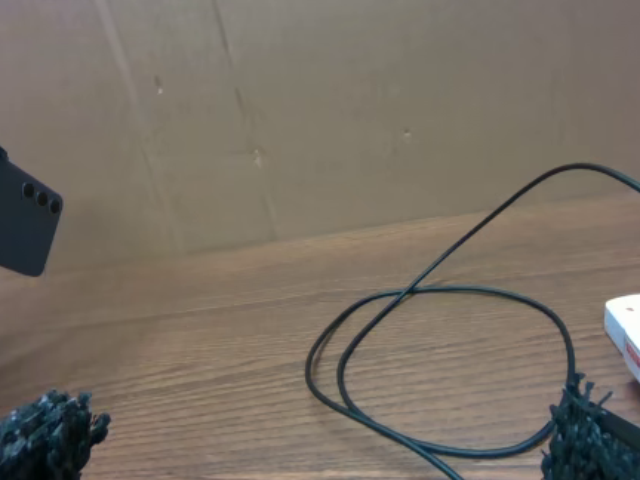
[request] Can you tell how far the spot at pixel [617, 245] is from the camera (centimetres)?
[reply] Somewhere near 47.8cm.
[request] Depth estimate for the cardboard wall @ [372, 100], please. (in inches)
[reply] The camera is 22.9in from the cardboard wall @ [372, 100].
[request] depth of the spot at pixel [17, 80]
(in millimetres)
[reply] It's about 620mm away.
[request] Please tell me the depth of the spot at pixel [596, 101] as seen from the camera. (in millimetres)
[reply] I'd say 551mm.
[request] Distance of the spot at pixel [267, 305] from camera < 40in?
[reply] Yes.
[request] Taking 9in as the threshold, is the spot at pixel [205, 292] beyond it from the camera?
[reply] Yes.
